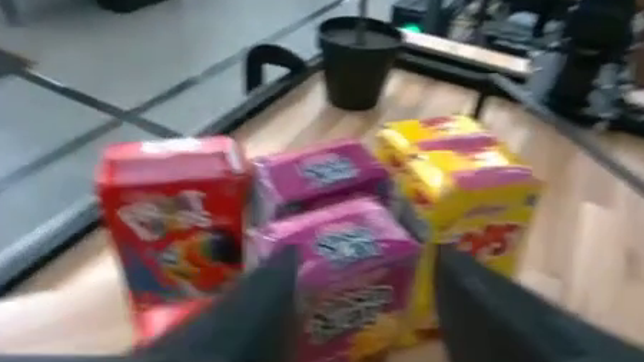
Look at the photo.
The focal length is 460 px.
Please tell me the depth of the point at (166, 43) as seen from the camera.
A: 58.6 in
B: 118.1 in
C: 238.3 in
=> B: 118.1 in
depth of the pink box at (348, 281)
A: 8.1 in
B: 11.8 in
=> A: 8.1 in
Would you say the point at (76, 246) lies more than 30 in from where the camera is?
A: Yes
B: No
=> B: No
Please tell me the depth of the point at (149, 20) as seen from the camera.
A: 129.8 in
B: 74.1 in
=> A: 129.8 in
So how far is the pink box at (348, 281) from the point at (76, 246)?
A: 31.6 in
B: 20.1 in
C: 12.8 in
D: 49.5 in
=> C: 12.8 in
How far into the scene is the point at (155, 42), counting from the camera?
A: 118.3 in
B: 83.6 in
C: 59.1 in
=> A: 118.3 in
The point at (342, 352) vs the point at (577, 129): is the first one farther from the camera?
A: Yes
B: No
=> B: No
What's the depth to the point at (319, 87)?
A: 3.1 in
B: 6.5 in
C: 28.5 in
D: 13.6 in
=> C: 28.5 in
